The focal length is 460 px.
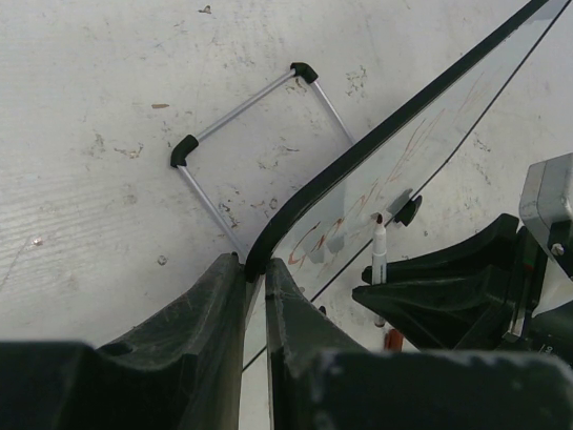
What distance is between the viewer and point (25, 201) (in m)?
0.27

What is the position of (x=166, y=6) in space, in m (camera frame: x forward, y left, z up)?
(0.336, 0.090, 0.156)

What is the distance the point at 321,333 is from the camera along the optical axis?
8.3cm

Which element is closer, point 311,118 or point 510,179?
point 311,118

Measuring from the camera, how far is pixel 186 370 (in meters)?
0.06

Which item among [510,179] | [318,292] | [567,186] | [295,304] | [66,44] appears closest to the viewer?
[295,304]

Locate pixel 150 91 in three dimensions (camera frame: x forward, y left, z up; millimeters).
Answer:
(320, 97, 88)

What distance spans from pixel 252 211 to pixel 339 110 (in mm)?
132

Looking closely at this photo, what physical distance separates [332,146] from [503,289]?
19.5 cm

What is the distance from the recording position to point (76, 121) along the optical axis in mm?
290

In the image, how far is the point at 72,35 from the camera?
29.6cm

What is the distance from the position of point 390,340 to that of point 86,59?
12.81 inches

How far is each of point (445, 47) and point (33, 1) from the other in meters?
0.41

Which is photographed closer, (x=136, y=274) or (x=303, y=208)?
(x=303, y=208)

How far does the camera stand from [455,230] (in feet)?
1.54

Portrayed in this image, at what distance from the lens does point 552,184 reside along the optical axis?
8.80 inches

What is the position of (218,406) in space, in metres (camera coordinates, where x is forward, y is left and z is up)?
(0.088, 0.013, -0.037)

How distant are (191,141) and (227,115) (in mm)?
42

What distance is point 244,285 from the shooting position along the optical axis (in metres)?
0.14

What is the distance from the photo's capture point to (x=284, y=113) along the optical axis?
14.91 inches

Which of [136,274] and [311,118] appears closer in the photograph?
[136,274]

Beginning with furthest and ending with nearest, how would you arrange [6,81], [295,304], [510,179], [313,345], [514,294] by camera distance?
[510,179], [6,81], [514,294], [295,304], [313,345]

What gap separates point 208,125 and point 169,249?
3.86 inches
